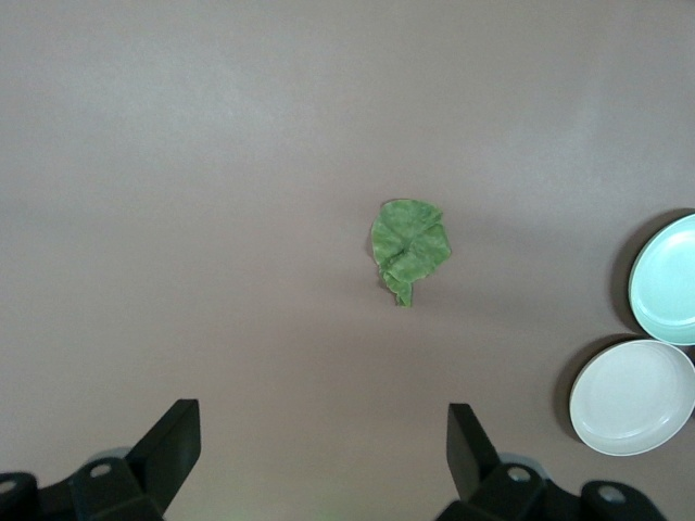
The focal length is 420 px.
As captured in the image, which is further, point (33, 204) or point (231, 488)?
point (231, 488)

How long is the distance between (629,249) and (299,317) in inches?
19.12

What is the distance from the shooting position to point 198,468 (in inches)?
25.80

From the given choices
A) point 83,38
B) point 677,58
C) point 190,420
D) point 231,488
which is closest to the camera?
point 190,420

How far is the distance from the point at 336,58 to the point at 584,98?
330 mm

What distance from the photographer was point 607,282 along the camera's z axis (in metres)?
0.613

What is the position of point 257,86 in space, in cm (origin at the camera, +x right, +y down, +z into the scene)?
(-11.7, -22.5, 52.6)

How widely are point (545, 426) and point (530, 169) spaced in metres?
0.404

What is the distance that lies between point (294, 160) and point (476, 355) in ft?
1.268

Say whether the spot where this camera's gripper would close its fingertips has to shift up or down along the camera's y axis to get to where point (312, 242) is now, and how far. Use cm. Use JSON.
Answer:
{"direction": "up", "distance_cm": 9.3}

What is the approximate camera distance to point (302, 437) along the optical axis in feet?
2.134

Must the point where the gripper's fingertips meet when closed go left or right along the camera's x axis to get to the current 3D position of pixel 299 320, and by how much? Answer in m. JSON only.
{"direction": "left", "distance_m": 0.064}

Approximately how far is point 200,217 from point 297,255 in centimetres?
13.8

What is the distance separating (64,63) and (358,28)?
0.362m

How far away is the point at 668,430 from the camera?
654 millimetres

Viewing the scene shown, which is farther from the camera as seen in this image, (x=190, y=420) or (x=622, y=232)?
(x=622, y=232)

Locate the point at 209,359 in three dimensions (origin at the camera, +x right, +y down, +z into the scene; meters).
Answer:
(-0.207, 0.138, 0.612)

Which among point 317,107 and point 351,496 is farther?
point 351,496

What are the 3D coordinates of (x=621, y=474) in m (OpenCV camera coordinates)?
(0.452, 0.351, 0.697)

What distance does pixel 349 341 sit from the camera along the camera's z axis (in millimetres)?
615

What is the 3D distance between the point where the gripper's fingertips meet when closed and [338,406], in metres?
0.500

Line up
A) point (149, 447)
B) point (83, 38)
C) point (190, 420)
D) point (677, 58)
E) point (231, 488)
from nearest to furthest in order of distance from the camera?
point (149, 447)
point (190, 420)
point (83, 38)
point (677, 58)
point (231, 488)

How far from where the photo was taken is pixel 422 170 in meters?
0.562

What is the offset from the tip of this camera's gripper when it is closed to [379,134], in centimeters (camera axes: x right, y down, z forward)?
(4.8, -23.3, 38.3)

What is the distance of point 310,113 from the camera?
0.537m

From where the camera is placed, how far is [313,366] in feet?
2.042

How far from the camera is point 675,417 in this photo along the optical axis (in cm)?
65.1
